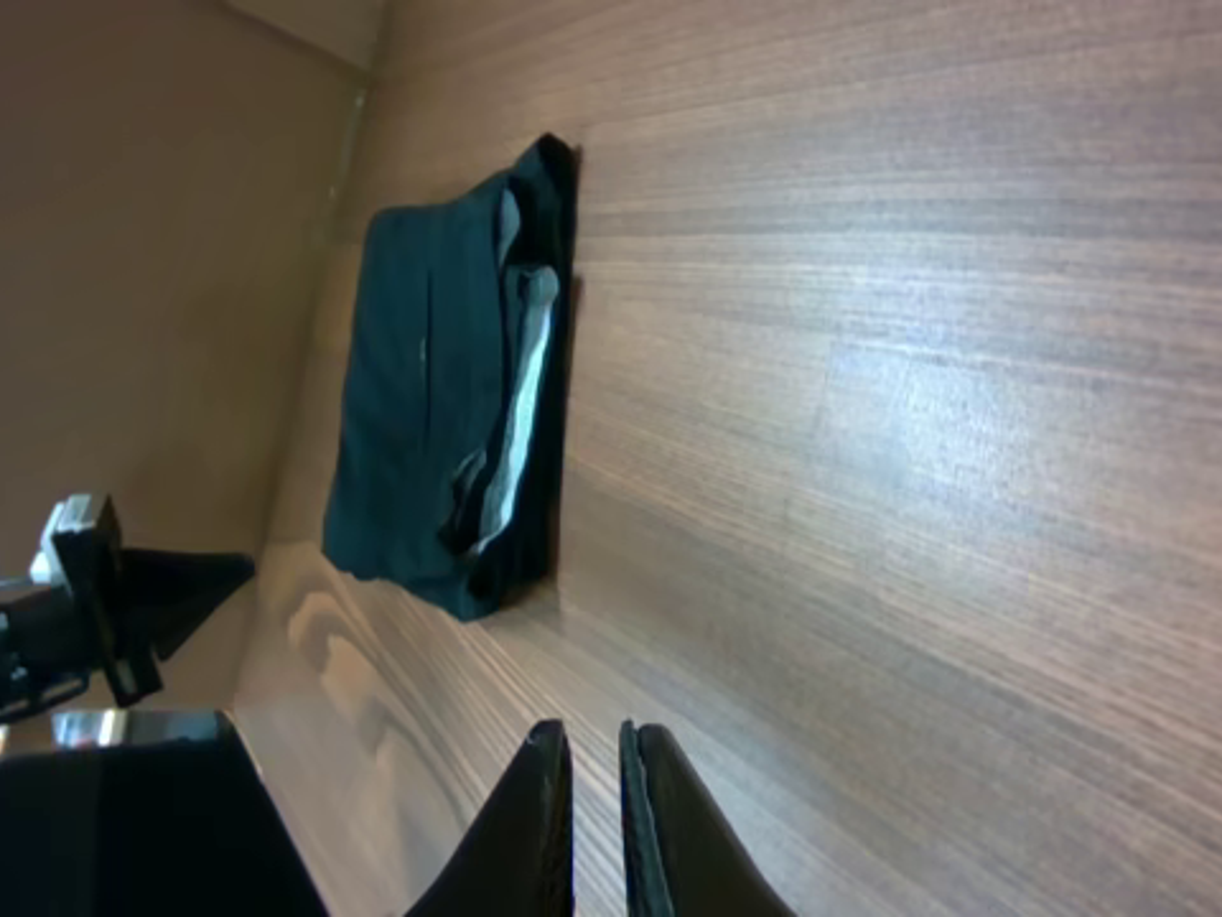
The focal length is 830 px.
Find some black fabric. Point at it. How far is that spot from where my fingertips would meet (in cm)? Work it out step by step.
Where the fingertips would meet: at (611, 759), depth ≈ 9.5 cm
Black fabric: at (449, 281), depth ≈ 54.6 cm
Ahead = object depth - fingertip depth = 54.6 - 9.5 = 45.1 cm
Right of the fingertips ≈ -10.8 cm
Down from the fingertips ≈ -15.0 cm
Straight-line distance = √(ahead² + right² + down²) = √(45.1² + (-10.8)² + (-15.0)²) = 48.7 cm
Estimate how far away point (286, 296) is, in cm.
82.8
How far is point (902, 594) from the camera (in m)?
0.31
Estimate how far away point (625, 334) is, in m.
0.45
